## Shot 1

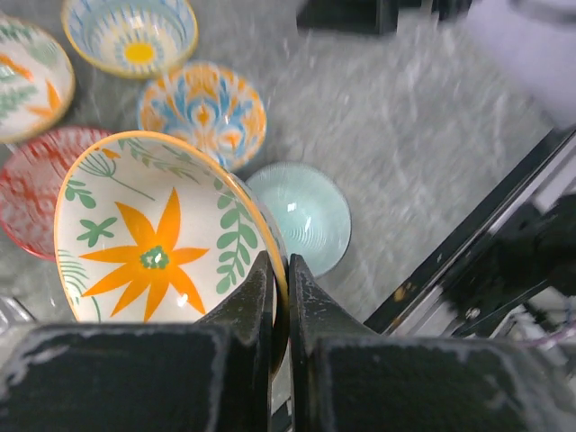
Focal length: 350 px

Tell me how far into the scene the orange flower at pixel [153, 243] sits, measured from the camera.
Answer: 7 in
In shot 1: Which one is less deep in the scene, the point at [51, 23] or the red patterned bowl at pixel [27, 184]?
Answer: the red patterned bowl at pixel [27, 184]
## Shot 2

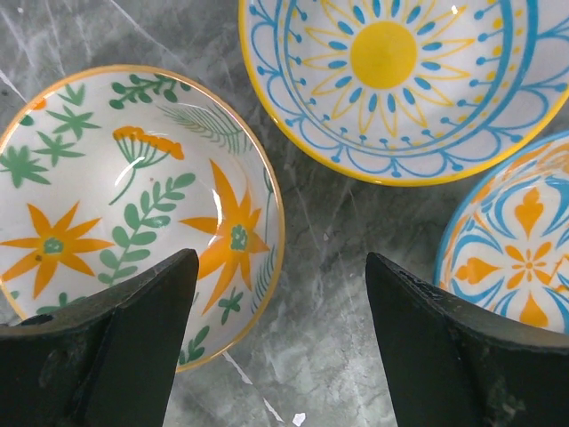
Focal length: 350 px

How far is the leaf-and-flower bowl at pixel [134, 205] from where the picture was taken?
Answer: 7 in
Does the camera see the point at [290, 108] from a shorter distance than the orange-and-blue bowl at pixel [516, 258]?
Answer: yep
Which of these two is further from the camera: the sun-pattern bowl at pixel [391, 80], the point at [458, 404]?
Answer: the sun-pattern bowl at pixel [391, 80]
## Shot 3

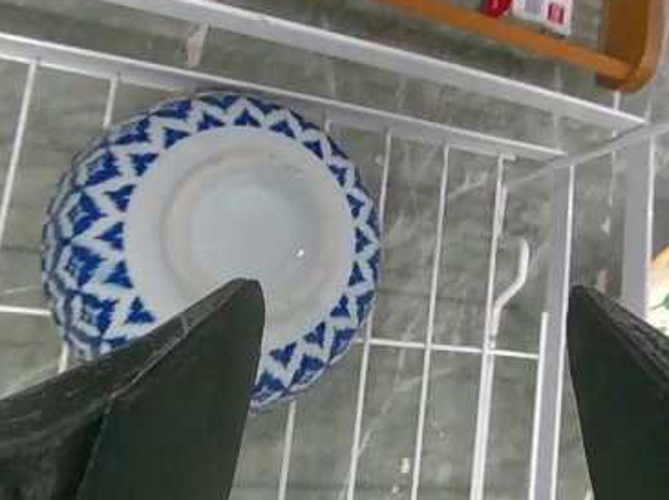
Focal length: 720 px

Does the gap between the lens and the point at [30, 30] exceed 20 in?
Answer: nope
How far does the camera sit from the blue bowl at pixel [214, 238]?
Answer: 8 in
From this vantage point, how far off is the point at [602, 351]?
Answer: 5 in
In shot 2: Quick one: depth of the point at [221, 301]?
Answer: 6 in
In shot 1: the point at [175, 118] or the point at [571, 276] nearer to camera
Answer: the point at [571, 276]
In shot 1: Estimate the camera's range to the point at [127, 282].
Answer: 7 in
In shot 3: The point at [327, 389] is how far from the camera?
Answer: 13 in
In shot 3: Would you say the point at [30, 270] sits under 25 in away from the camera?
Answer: yep
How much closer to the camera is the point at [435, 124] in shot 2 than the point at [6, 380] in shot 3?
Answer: 5 in
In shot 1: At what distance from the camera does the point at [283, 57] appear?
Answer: 17 in
